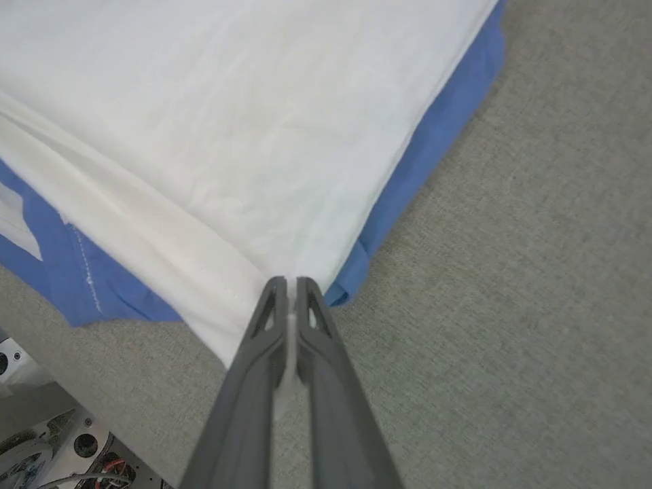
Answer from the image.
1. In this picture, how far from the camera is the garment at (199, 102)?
13.1 cm
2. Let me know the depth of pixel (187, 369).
13.4 cm
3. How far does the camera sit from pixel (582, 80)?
14.2 cm
